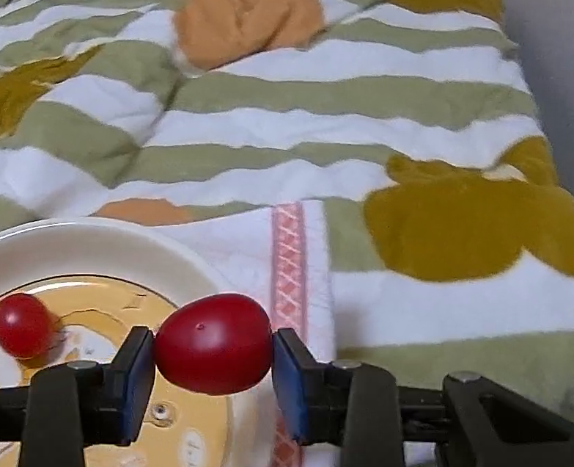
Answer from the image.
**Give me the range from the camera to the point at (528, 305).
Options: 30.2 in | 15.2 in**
15.2 in

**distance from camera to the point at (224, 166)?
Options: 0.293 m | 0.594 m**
0.594 m

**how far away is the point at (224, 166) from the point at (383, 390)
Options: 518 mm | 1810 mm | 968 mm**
518 mm

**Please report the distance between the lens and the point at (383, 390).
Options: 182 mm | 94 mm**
94 mm

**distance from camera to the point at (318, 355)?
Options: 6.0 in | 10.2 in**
10.2 in

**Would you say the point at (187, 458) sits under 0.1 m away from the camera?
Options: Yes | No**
No

